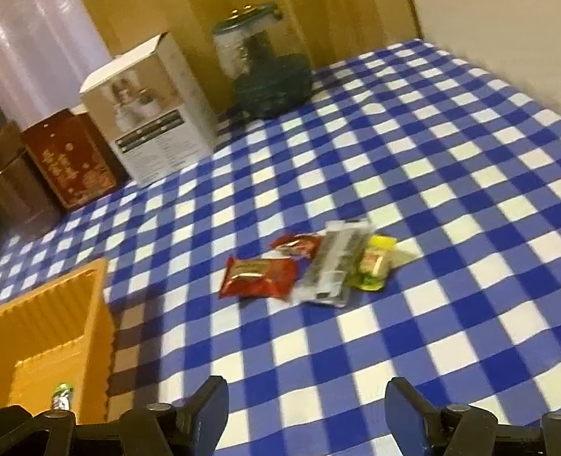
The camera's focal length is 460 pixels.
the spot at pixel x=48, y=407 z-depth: 40 centimeters
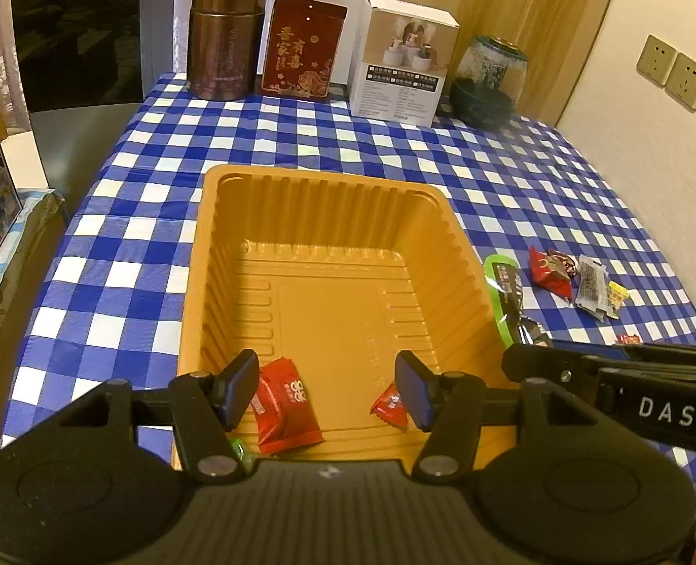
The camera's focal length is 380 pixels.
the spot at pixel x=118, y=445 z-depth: 6 centimeters
